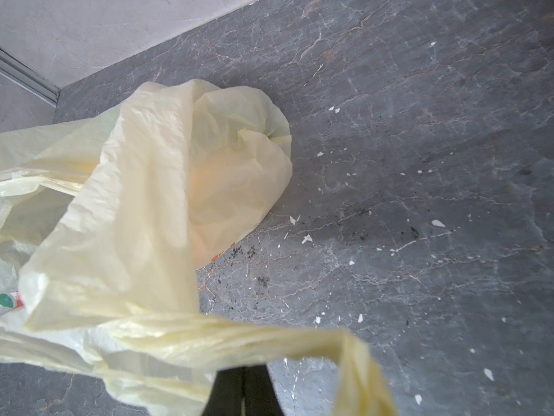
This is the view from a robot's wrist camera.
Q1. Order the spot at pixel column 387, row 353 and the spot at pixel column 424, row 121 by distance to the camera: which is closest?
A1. the spot at pixel column 387, row 353

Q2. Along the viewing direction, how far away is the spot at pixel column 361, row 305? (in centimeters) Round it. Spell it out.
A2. twenty-two centimetres

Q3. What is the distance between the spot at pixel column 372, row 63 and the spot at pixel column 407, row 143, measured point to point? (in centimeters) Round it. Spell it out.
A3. ten centimetres

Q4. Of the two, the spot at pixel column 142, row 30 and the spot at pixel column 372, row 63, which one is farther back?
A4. the spot at pixel column 142, row 30

